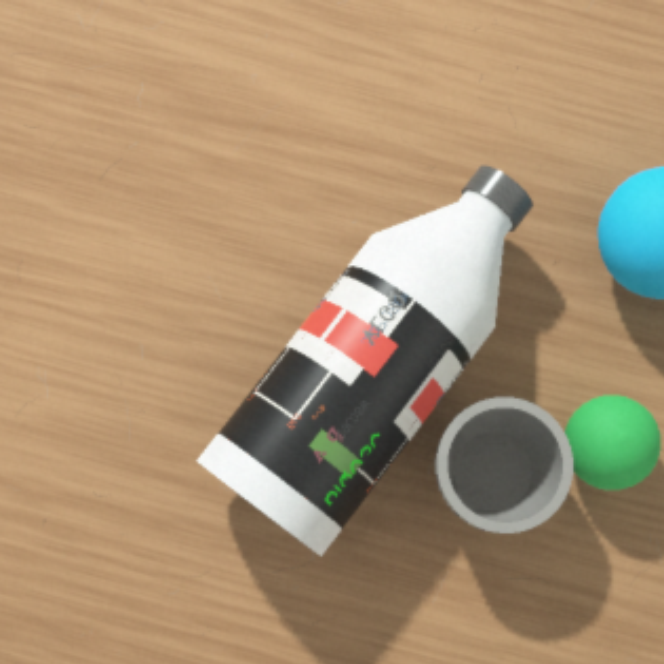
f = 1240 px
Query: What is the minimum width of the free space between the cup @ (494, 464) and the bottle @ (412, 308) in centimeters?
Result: 1 cm.
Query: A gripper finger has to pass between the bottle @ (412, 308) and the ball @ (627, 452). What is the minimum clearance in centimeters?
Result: 5 cm.
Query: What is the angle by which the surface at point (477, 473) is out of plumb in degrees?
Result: 90°.
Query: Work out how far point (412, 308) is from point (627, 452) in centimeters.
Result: 11 cm.
